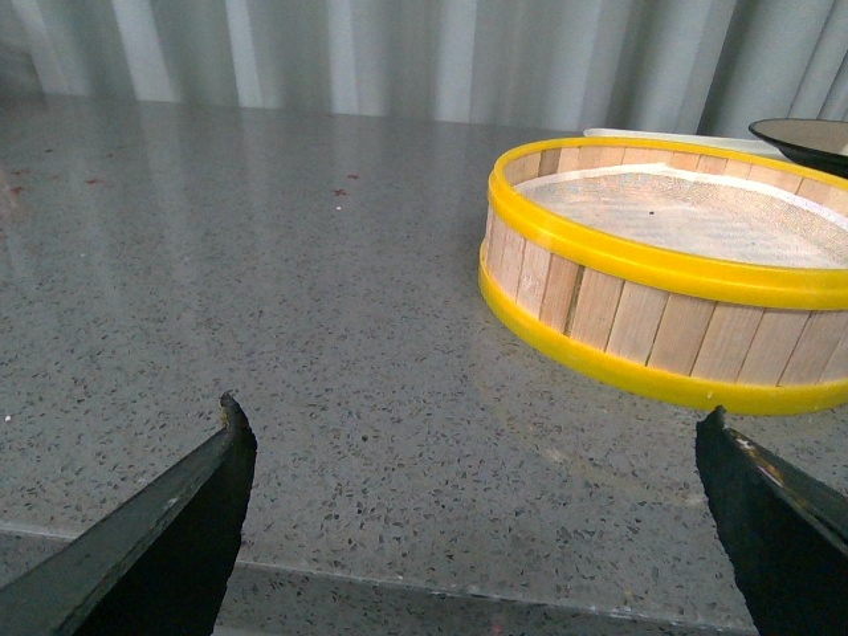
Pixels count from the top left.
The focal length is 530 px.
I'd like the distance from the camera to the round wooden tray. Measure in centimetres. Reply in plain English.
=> About 21.3 cm.
